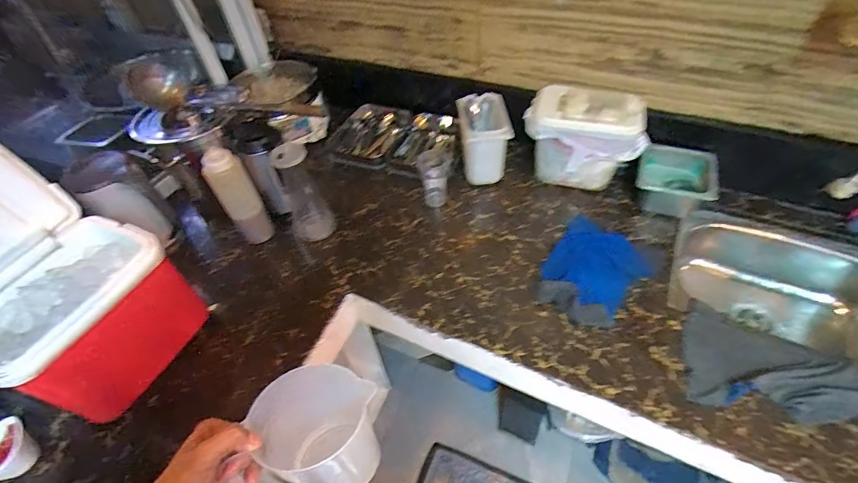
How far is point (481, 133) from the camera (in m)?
1.06
